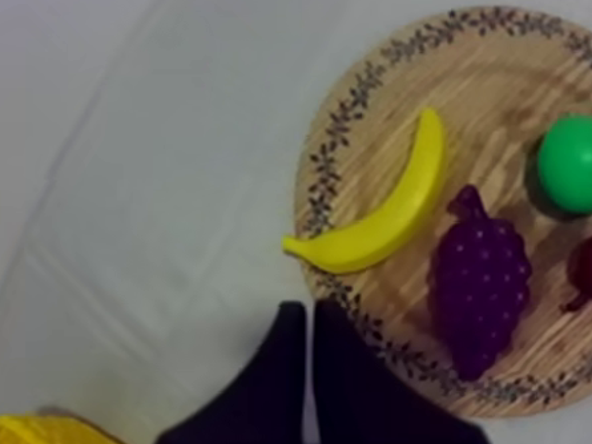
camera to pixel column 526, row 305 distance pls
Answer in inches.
about 13.2in

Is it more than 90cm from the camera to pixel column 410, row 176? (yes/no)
no

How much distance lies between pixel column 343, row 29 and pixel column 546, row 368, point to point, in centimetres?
about 33.4cm

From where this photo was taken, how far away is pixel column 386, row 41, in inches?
about 16.3in

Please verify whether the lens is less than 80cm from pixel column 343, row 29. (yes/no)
yes

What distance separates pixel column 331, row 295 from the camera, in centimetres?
about 40.2cm

